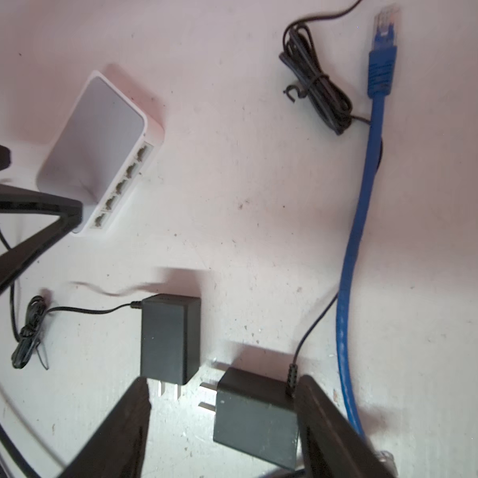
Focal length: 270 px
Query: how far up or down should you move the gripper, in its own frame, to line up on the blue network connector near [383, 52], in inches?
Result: 4.2 in up.
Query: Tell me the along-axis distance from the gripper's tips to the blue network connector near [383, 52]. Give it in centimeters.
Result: Approx. 10.9 cm.
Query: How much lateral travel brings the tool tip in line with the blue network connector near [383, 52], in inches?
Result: 3.6 in right.
